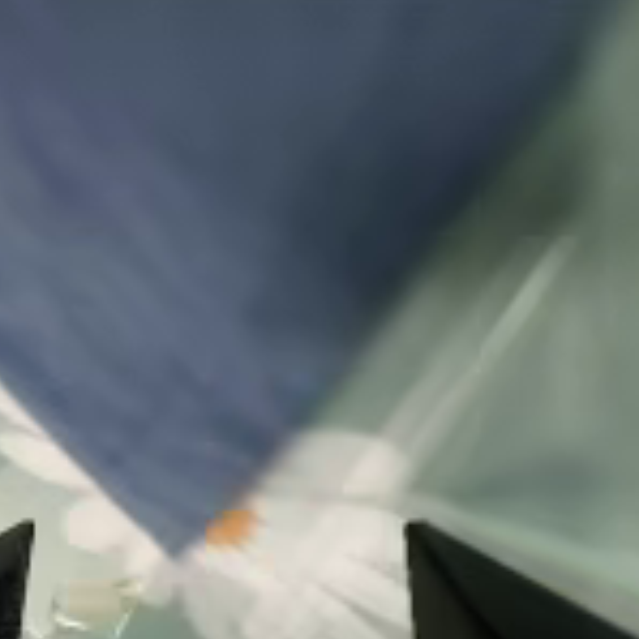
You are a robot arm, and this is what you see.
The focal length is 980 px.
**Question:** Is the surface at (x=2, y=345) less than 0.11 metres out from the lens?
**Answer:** no

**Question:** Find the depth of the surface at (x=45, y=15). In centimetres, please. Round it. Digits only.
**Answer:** 16

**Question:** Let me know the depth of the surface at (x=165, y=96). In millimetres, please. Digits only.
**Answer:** 158

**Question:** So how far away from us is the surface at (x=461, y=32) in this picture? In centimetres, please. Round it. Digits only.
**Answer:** 13

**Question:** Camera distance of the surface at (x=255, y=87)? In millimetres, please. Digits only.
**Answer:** 148

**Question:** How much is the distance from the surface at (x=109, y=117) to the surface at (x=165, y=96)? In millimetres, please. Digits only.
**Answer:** 15

